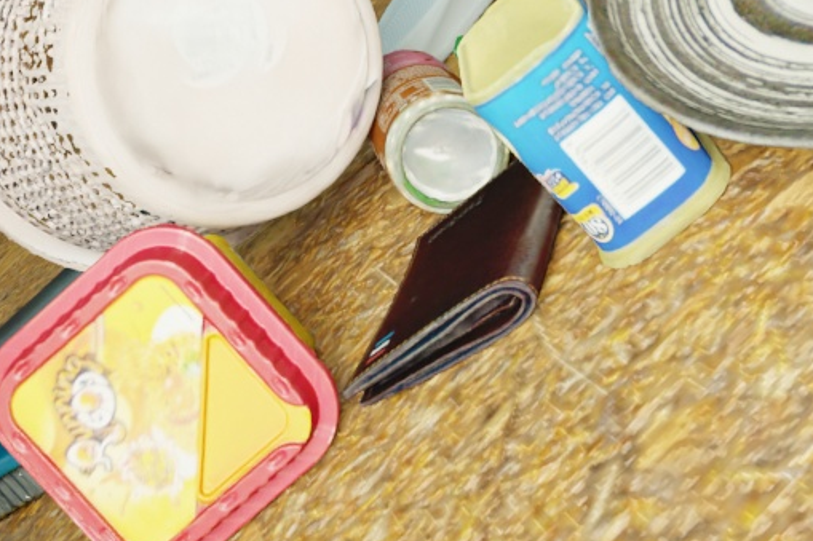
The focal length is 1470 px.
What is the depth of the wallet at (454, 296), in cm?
59.9
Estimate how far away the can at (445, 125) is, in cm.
72.8
